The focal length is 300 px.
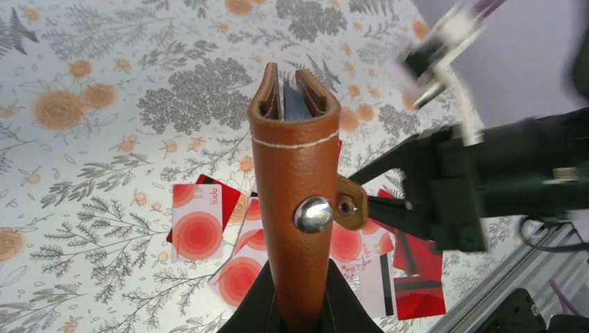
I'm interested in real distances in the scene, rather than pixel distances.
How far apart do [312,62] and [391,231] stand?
0.28 m

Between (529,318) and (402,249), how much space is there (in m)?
0.24

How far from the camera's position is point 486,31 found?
22.55 inches

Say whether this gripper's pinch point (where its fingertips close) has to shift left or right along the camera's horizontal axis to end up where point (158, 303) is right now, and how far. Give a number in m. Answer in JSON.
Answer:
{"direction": "left", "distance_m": 0.143}

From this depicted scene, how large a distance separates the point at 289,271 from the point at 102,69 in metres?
0.40

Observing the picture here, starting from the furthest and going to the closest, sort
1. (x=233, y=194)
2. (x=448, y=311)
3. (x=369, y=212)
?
(x=448, y=311) → (x=233, y=194) → (x=369, y=212)

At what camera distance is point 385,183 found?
45.3 cm

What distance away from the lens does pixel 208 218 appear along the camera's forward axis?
1.139ft

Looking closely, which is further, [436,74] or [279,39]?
[279,39]

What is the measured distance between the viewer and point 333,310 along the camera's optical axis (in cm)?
6.2

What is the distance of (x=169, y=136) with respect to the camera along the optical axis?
0.36m

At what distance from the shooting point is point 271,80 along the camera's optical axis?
0.237ft

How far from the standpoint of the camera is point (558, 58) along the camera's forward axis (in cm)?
50.3

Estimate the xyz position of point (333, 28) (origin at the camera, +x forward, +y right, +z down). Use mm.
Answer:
(507, 64, -233)

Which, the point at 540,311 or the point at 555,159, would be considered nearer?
the point at 555,159

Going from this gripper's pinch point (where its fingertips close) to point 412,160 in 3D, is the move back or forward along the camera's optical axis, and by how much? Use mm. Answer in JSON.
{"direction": "forward", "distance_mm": 93}

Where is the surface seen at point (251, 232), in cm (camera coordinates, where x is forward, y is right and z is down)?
(35.9, -5.3, 8.0)

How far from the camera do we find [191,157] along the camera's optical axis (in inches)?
14.21

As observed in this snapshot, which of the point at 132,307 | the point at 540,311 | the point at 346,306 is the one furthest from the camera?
the point at 540,311

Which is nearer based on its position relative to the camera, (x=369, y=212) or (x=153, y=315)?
(x=369, y=212)

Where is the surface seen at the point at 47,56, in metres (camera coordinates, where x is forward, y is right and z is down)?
(0.335, -0.279, -0.123)

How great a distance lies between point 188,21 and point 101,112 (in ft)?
0.56

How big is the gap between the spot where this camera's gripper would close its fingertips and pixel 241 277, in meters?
0.27

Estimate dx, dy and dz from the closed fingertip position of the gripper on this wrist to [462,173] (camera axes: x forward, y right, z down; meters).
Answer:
(0.063, 0.086, -0.030)

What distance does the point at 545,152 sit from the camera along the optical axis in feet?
0.52

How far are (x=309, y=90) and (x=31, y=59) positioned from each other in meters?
0.40

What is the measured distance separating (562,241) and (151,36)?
781 mm
